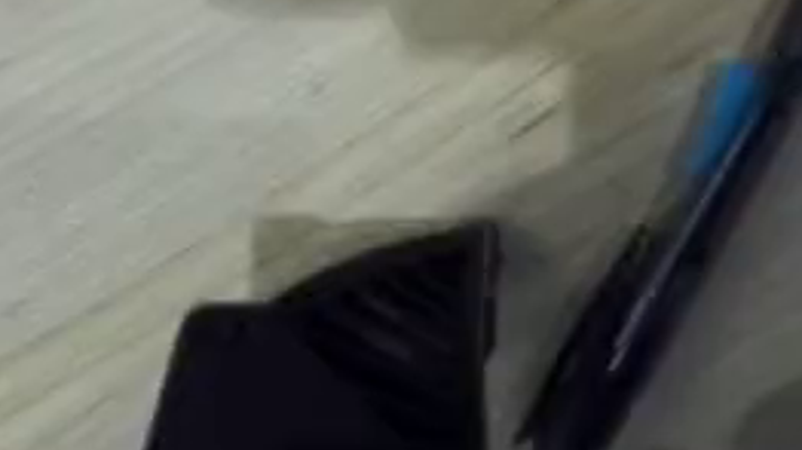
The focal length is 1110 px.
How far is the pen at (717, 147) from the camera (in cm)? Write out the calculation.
Real size ~ 1.4 cm
Opposite edges: (694, 134), (760, 173)
Apparent size = sqrt((760 - 694)**2 + (173 - 134)**2) = 77 px
Distance = focal length * real size / apparent size = 1110 * 1.4 / 77 = 20.2 cm
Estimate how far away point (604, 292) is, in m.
0.20
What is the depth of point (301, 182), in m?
0.20
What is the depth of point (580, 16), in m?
0.20
